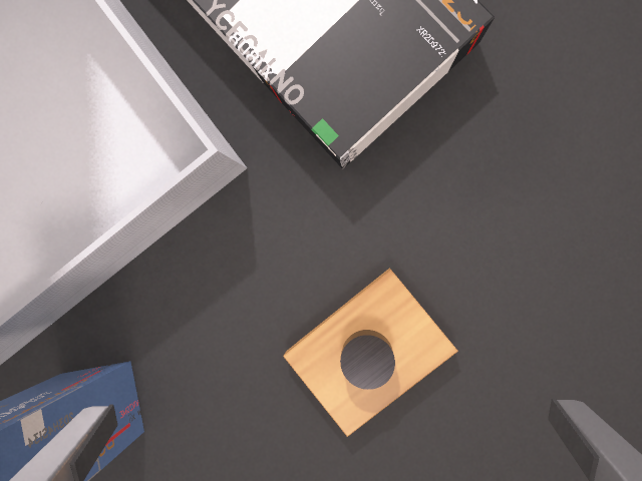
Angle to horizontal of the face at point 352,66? approx. 0 deg
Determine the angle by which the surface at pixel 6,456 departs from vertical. approx. 0 deg
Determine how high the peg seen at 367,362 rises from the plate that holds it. approx. 0.4in
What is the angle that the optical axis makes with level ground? approx. 85 deg
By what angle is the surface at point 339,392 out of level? approx. 0 deg
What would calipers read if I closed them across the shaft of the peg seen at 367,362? approx. 0.9in
